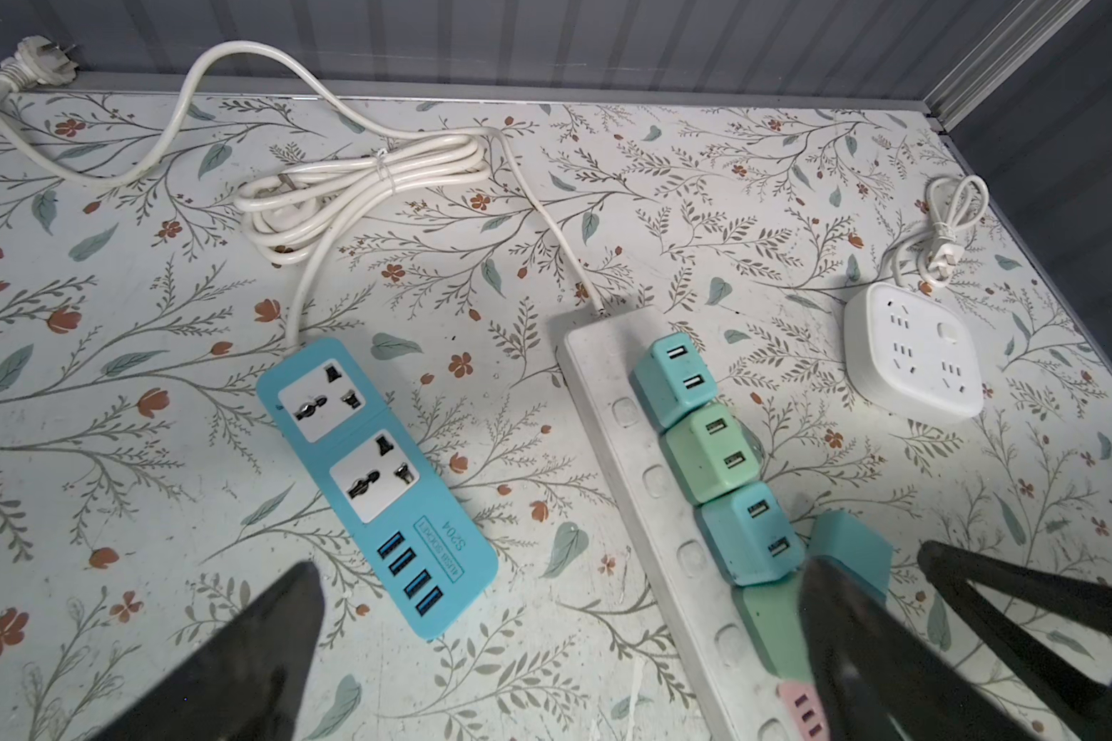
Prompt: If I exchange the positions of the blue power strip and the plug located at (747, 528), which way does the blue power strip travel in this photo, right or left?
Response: right

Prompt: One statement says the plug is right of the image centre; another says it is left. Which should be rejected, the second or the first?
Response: the second

